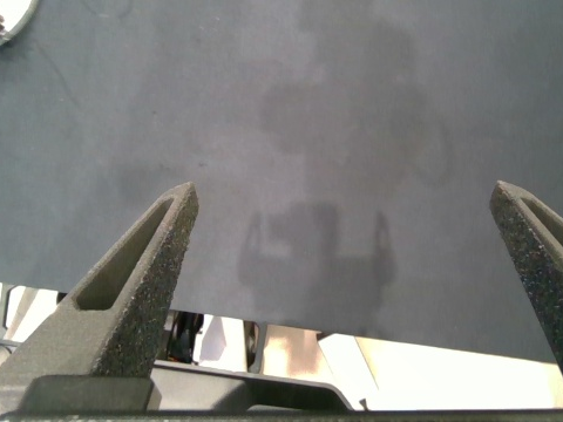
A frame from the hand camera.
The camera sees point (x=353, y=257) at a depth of 324 mm.
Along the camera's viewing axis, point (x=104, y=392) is 65 mm out.
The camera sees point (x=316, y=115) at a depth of 320 mm.
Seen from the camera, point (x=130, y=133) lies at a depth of 327 mm.
